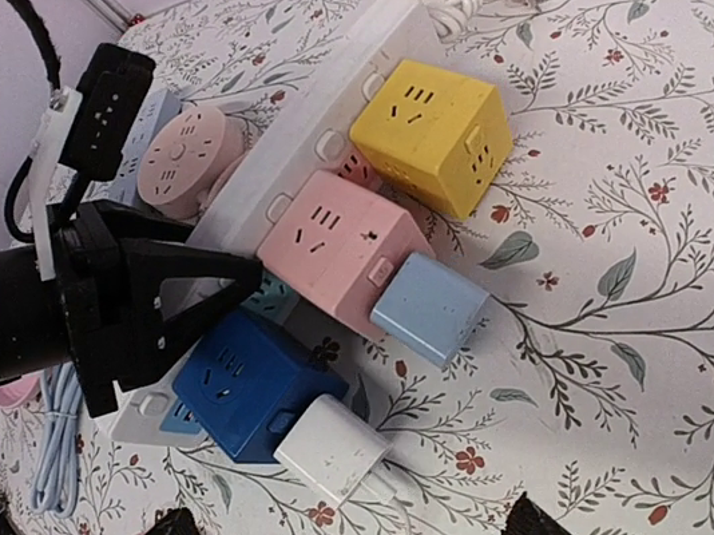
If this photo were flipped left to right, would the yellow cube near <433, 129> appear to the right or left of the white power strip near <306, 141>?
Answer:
left
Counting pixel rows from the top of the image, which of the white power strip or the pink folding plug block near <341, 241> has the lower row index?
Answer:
the white power strip
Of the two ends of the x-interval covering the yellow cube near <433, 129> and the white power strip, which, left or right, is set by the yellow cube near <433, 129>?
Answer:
right
